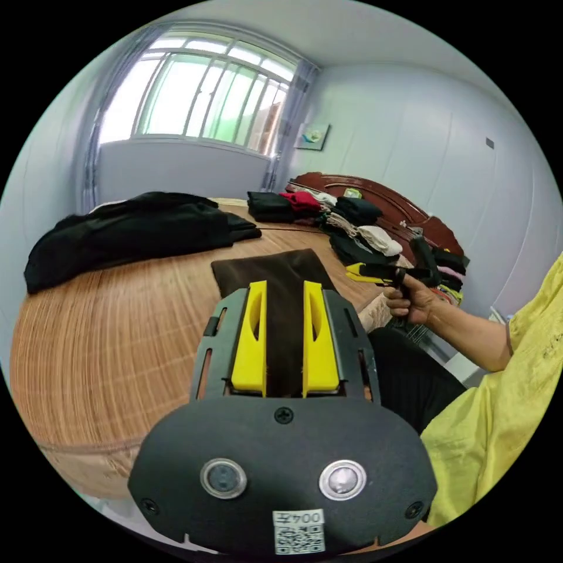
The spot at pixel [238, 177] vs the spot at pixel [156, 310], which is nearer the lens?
the spot at pixel [156, 310]
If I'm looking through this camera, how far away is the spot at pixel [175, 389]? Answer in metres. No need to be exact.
0.2 m
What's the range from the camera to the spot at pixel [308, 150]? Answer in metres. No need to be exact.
2.0 m
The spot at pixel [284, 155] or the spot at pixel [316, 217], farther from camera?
the spot at pixel [284, 155]
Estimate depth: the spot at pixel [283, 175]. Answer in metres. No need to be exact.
2.4 m
